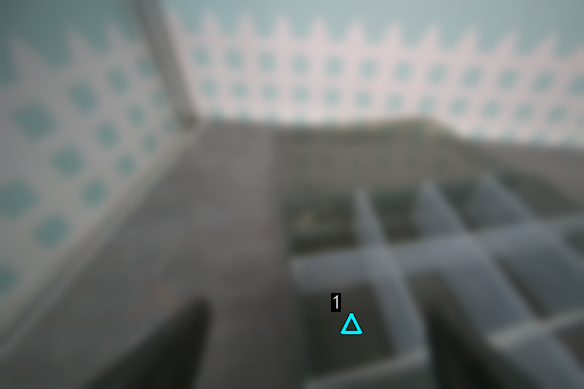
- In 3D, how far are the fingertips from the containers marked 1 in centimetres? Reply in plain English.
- Straight-line range from the fingertips to the containers marked 1: 10.6 centimetres.
